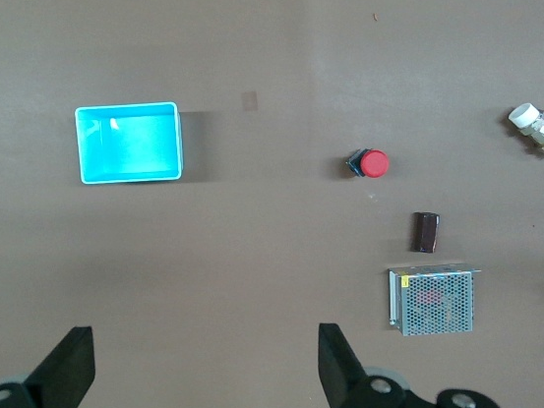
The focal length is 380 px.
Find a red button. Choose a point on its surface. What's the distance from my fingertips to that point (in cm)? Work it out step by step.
Where the fingertips would meet: pixel (208, 334), depth ≈ 16.4 cm
Red button: pixel (374, 163), depth ≈ 52.4 cm
Forward = object depth - fingertip depth = 52.4 - 16.4 = 36.0 cm
Right of the fingertips ≈ 20.6 cm
Down from the fingertips ≈ -9.9 cm
Straight-line distance = √(forward² + right² + down²) = √(36.0² + 20.6² + (-9.9)²) = 42.6 cm
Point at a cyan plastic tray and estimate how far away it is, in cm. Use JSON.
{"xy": [129, 144], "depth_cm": 60.5}
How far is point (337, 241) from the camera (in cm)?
61.4
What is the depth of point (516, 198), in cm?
60.1
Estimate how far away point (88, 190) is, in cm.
61.4
